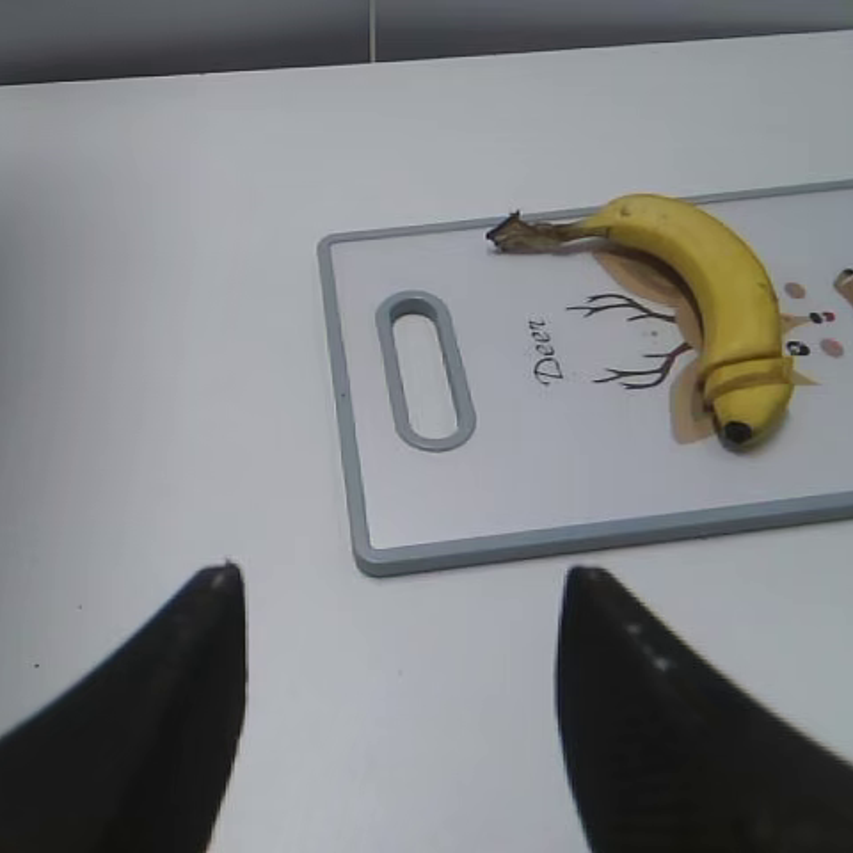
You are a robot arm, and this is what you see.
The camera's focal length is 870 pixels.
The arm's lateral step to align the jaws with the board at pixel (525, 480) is 61 mm to the right.
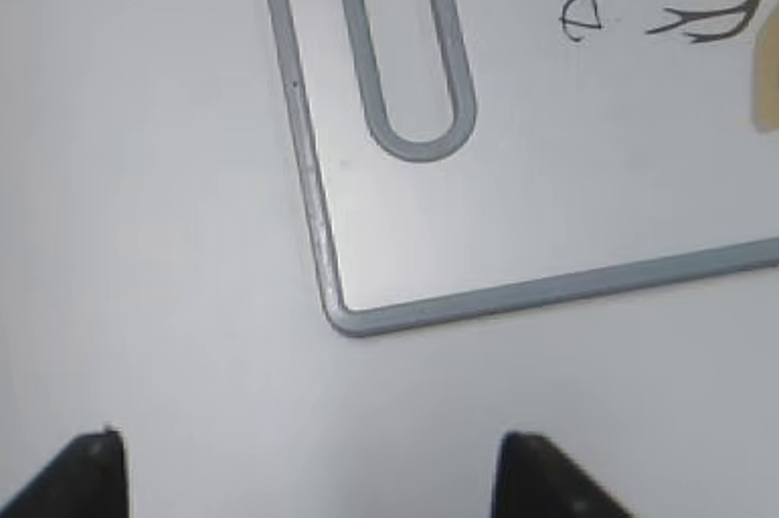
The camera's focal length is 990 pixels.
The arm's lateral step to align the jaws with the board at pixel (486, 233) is 66 mm to the right.
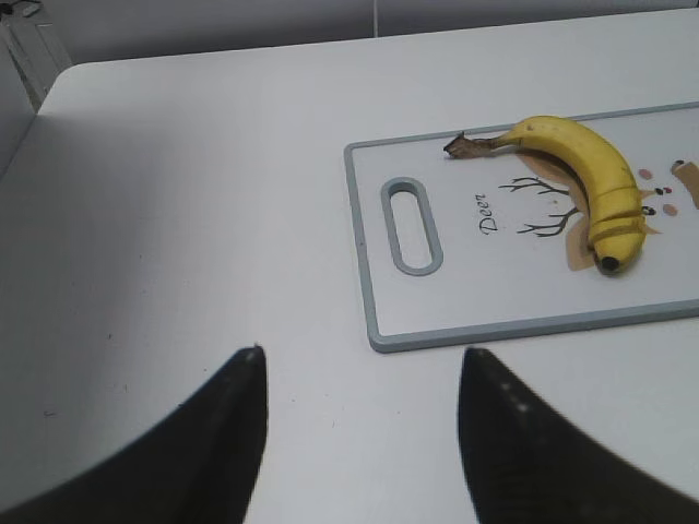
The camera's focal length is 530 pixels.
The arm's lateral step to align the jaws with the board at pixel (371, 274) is 11 mm to the right.
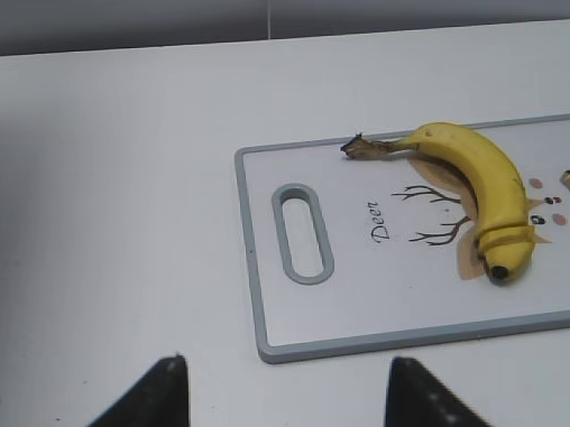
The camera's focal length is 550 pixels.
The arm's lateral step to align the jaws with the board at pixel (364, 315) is 59 mm to the right.
